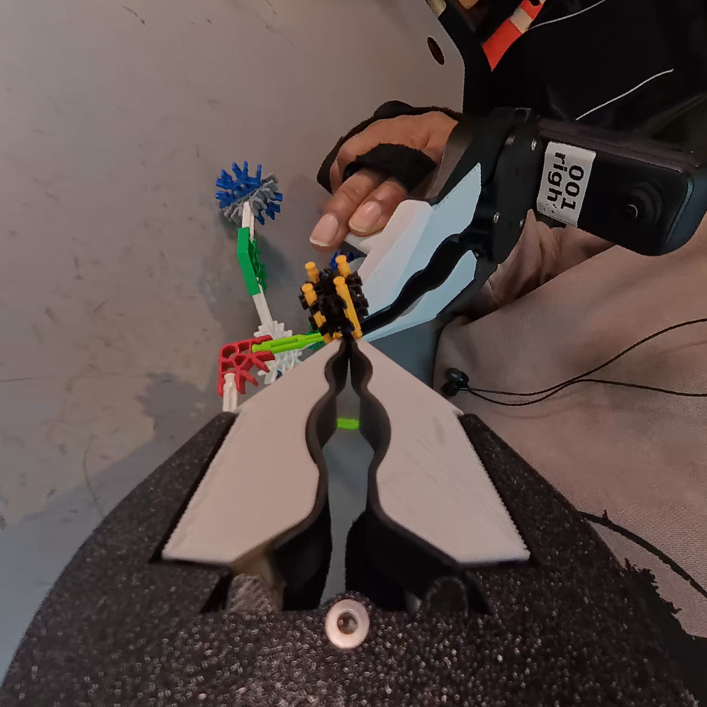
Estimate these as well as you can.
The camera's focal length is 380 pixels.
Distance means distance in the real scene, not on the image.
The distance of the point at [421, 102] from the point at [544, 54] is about 1082 millimetres.
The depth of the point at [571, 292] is 297 millimetres.
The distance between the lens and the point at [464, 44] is 1297 millimetres.
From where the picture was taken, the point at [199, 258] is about 223 millimetres away.
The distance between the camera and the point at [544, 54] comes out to 1219 millimetres.
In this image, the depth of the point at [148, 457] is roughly 175 millimetres.
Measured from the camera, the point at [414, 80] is 474 millimetres away.
